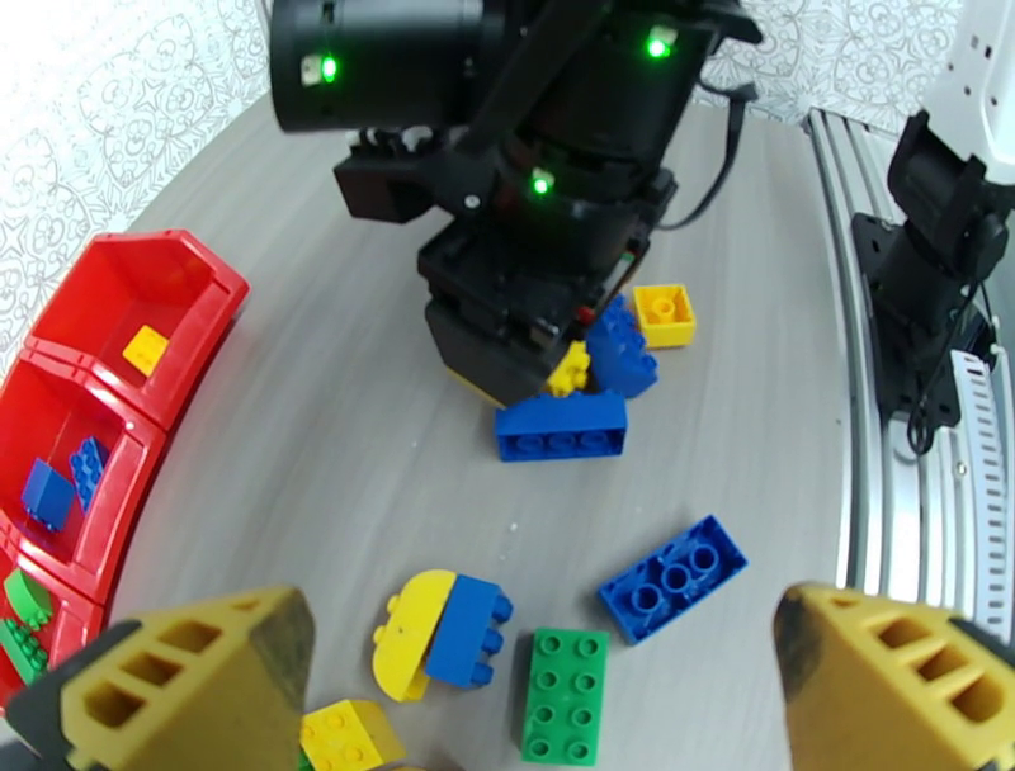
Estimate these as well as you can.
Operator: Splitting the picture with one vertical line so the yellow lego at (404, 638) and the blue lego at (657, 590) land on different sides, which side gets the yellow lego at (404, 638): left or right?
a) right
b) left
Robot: b
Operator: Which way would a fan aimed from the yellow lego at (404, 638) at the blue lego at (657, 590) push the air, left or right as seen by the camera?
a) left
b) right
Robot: b
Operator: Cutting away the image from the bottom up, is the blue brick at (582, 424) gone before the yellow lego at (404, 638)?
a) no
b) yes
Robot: a
